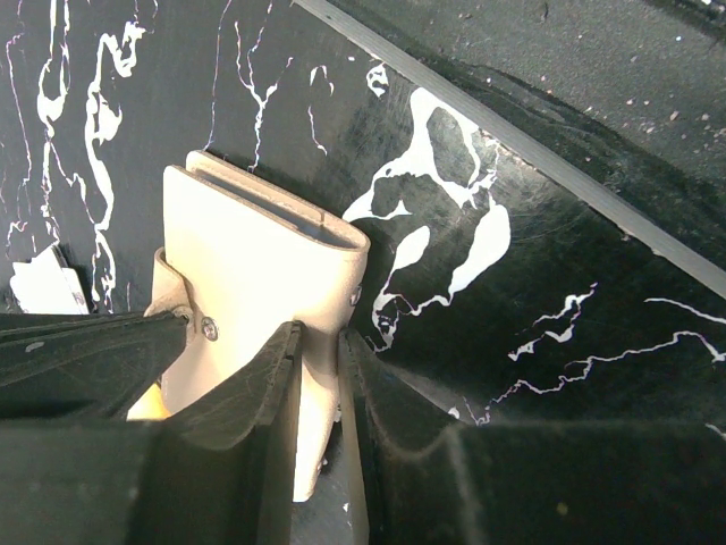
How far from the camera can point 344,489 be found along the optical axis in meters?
0.18

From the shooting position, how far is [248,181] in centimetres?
14.6

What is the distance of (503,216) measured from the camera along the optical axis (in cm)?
11.3

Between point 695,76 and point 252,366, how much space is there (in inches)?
4.20

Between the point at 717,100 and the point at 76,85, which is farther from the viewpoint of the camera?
the point at 76,85

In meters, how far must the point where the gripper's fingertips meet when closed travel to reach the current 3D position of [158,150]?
0.09

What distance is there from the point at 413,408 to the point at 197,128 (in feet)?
0.40

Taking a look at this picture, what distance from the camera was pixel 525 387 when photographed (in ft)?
0.41

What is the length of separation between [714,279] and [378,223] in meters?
0.07

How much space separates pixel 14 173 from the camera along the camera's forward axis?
0.834 feet

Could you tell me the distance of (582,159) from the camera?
0.11 m

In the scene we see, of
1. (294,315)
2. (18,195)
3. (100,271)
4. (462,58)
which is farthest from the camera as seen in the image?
(18,195)

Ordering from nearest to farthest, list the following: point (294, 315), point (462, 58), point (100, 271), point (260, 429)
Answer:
point (260, 429) < point (462, 58) < point (294, 315) < point (100, 271)

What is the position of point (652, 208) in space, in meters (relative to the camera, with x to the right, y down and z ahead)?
(0.061, -0.014, 0.108)

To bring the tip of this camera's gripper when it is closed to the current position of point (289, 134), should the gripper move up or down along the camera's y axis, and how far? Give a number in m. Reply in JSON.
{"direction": "up", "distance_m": 0.058}

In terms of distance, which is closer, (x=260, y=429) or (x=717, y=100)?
(x=260, y=429)

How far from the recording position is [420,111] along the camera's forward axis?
0.12 metres

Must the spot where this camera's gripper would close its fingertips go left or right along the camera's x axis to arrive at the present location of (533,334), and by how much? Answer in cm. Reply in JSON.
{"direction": "right", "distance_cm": 5.3}

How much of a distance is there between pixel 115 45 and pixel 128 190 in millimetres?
54

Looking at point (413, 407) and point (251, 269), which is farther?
point (251, 269)

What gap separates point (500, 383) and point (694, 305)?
46mm

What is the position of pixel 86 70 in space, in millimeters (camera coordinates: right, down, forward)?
(-109, -80, 185)

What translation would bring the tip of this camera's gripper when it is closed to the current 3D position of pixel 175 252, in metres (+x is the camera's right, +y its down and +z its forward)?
(-0.051, -0.026, 0.016)

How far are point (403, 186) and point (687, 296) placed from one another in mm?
64

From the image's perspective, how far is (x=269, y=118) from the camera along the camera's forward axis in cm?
14.2

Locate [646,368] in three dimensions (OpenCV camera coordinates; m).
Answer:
(0.059, 0.020, 0.107)

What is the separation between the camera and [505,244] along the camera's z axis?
0.12 meters
